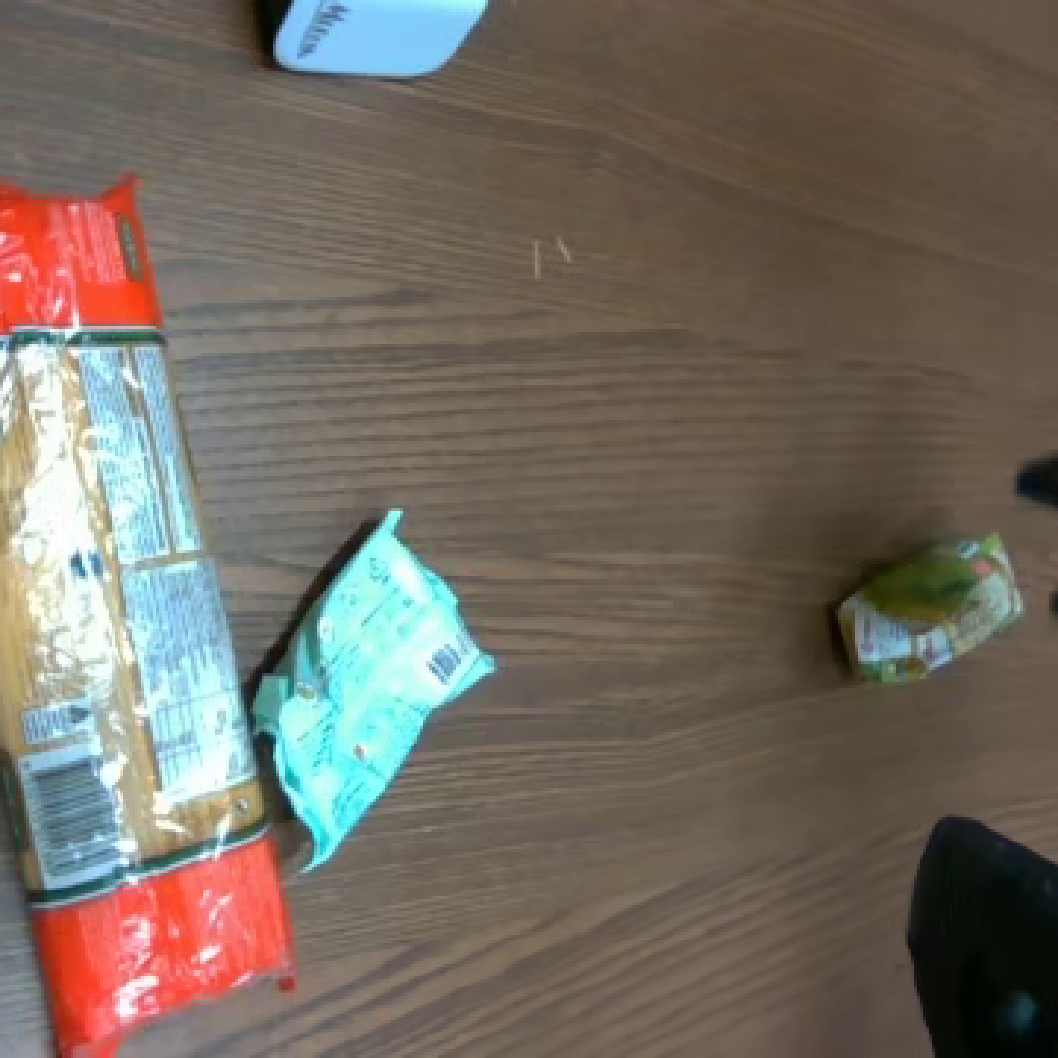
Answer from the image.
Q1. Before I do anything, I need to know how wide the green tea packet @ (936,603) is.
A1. about 5.9 centimetres

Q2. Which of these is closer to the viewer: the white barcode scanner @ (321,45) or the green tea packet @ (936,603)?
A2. the white barcode scanner

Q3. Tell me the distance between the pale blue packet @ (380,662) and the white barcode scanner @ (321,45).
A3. about 25.6 centimetres

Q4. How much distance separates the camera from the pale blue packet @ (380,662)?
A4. about 37.3 centimetres

